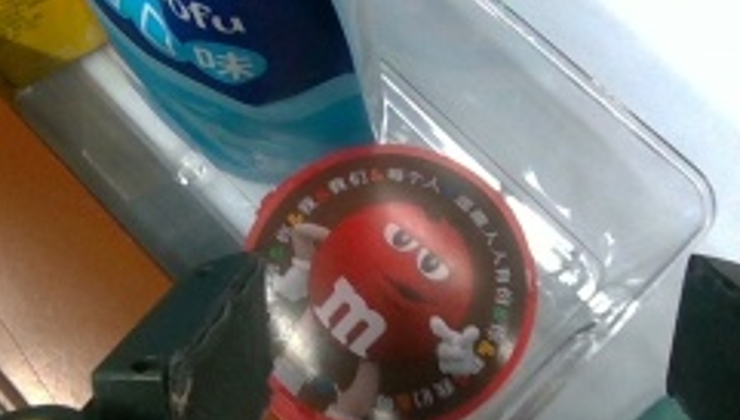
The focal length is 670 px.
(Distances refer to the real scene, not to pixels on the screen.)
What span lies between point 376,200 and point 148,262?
6.0 cm

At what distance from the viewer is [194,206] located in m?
0.233

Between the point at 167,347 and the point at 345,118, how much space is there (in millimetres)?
96

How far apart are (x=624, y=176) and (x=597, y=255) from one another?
0.104ft

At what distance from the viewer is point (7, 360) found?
157 mm

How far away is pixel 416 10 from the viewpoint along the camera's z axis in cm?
25.6

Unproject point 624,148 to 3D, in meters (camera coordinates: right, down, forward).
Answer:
(0.091, -0.022, 0.236)

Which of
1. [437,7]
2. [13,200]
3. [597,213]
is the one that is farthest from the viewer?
[437,7]

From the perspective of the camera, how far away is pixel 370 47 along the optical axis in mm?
159

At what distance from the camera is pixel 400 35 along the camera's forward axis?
25.3 centimetres

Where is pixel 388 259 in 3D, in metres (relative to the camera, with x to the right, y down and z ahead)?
(0.004, 0.011, 0.141)

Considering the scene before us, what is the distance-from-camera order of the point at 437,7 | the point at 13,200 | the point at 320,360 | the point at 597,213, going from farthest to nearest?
the point at 437,7
the point at 597,213
the point at 13,200
the point at 320,360

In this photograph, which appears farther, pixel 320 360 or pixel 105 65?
pixel 105 65

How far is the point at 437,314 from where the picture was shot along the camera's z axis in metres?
0.137

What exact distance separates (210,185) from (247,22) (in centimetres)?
12.8

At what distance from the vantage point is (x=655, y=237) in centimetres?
22.5

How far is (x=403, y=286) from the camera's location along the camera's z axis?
13.9 cm

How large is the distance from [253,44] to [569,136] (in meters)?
0.148

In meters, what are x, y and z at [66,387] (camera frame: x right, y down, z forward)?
(-0.070, 0.041, 0.154)

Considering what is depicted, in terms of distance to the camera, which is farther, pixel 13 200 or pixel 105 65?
pixel 105 65

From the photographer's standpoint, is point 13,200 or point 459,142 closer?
point 13,200

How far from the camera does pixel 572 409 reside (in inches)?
8.13
